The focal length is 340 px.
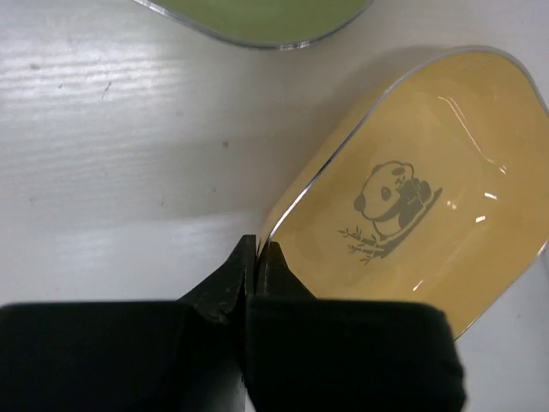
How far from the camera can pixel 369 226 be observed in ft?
0.581

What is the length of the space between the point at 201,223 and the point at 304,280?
6.2 cm

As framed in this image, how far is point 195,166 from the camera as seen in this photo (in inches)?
6.02

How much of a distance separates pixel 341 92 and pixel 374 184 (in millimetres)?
48

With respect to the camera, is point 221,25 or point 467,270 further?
point 467,270

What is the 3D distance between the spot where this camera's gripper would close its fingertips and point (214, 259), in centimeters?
3.7

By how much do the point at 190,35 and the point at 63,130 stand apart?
2.53 inches

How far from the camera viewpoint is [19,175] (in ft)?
0.460

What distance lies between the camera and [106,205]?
153 millimetres

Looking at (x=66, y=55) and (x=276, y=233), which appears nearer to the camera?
(x=66, y=55)

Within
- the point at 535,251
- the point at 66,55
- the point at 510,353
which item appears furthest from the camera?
the point at 510,353

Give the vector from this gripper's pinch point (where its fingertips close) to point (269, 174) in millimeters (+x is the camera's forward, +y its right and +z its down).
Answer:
(12, 4, -33)

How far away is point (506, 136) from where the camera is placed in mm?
162

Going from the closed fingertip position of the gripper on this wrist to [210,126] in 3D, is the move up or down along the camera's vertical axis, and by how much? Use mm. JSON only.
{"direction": "up", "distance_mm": 53}

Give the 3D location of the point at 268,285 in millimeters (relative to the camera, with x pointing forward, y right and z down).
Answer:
(91, -2, 20)

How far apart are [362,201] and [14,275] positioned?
17.1cm

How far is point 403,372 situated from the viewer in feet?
0.098

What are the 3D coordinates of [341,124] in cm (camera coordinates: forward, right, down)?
(15.8, 3.2, -4.0)

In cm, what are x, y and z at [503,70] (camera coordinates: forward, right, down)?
(13.8, 9.5, -5.7)

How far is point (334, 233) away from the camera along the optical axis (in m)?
0.173

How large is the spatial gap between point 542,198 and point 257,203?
143mm

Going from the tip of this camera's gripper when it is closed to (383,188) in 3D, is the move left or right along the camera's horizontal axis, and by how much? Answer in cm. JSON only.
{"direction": "right", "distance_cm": 6.1}

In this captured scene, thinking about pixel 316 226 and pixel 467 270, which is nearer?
pixel 316 226

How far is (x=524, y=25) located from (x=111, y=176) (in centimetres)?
20.2

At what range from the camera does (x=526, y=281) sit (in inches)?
8.98

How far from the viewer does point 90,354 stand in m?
0.031

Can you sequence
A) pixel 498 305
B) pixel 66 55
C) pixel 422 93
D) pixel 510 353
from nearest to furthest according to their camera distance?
pixel 66 55, pixel 422 93, pixel 498 305, pixel 510 353
